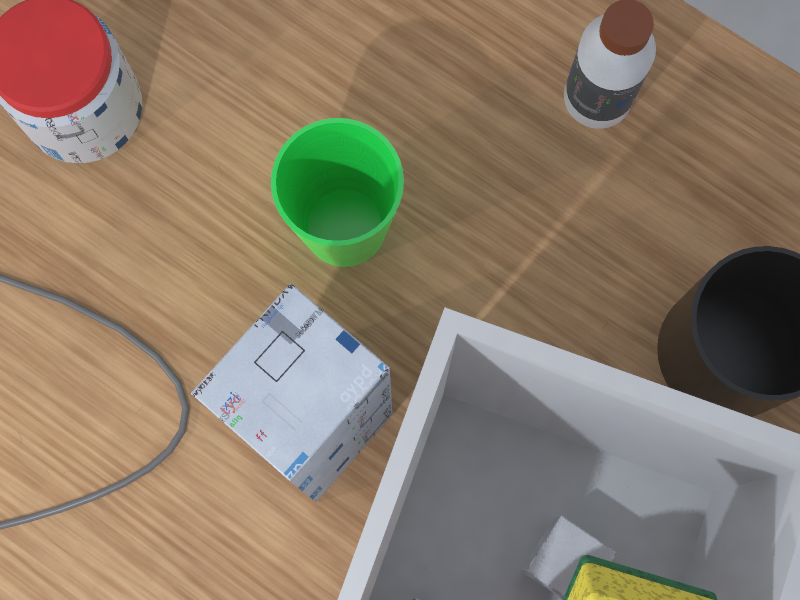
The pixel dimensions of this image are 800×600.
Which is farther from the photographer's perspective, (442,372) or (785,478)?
(785,478)

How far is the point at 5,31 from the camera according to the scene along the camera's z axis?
2.573ft

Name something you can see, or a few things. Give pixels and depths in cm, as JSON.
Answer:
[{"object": "bottle", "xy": [610, 65], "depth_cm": 78.2}, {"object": "box", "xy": [300, 392], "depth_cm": 63.8}]

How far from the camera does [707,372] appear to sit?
0.745 m

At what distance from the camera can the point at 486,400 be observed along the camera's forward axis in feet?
2.601

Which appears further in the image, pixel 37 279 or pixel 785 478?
pixel 37 279

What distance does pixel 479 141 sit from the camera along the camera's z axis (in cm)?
87.2

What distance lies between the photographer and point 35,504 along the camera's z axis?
82.3cm

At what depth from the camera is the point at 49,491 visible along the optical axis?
2.706 ft

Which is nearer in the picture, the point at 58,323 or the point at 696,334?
the point at 696,334

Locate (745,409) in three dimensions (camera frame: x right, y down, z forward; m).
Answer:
(0.206, 0.065, 0.778)

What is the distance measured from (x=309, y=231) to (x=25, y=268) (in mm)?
188

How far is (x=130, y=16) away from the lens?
2.922 feet

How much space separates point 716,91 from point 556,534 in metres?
0.322

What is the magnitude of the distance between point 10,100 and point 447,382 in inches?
12.21

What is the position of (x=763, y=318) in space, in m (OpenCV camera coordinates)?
(0.235, 0.012, 0.843)

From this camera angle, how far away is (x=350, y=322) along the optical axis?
847 mm

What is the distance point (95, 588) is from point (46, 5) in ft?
1.180
